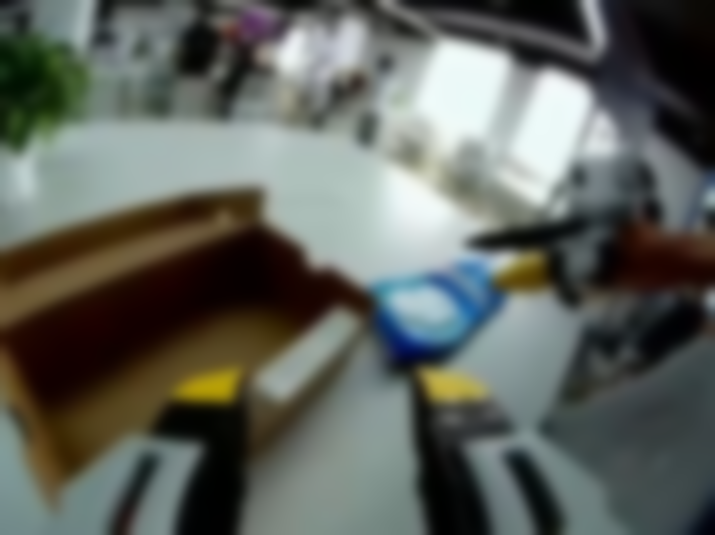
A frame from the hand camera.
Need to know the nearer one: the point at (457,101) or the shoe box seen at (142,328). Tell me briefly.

That would be the shoe box seen at (142,328).

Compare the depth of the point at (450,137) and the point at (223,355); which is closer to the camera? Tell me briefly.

Going with the point at (223,355).

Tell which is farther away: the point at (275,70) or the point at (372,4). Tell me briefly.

Probably the point at (372,4).

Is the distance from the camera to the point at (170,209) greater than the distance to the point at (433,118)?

no

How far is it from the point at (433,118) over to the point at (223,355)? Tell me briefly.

I'd say 5.7 metres.

